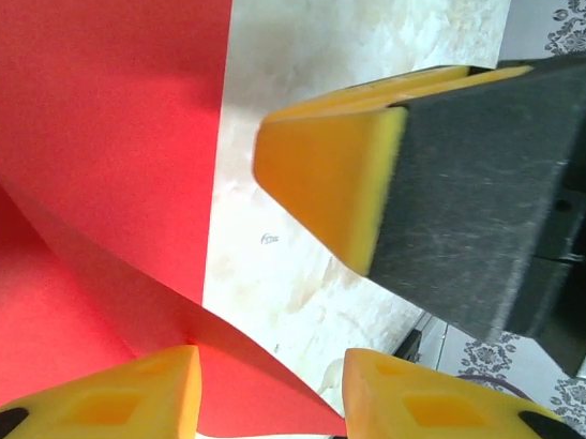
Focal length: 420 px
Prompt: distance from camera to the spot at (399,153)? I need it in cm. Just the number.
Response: 7.0

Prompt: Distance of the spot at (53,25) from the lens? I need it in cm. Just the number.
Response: 9.1

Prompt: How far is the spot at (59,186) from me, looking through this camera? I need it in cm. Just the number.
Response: 10.2

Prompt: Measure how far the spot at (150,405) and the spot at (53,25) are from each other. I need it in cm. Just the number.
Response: 8.4

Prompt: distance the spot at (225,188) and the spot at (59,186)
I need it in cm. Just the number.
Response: 6.4

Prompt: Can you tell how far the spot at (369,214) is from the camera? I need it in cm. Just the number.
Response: 7.4

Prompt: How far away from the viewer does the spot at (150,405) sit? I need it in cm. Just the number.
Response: 6.5

